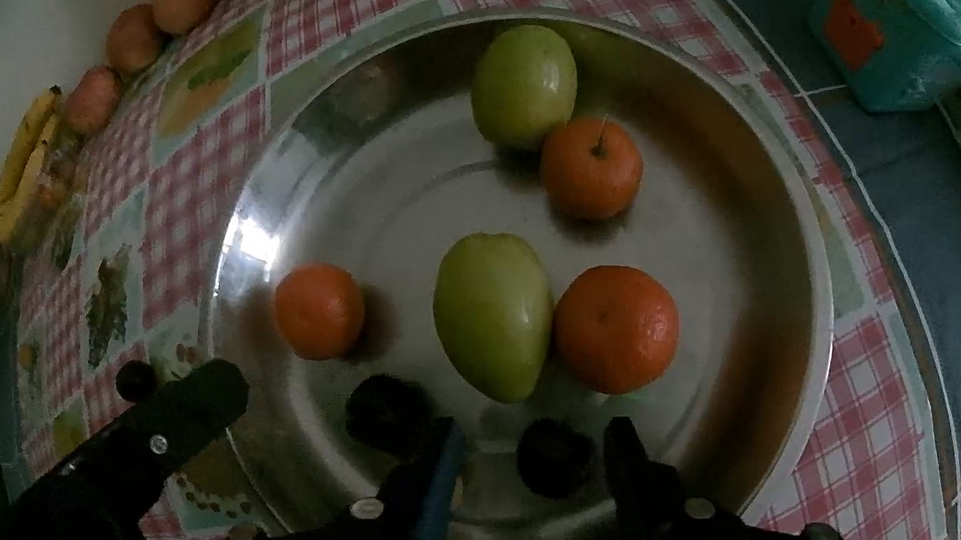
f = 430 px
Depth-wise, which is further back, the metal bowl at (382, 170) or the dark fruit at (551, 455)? the metal bowl
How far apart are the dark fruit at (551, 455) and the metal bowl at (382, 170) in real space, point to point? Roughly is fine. 14 cm
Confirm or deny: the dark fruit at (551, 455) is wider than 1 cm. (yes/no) yes
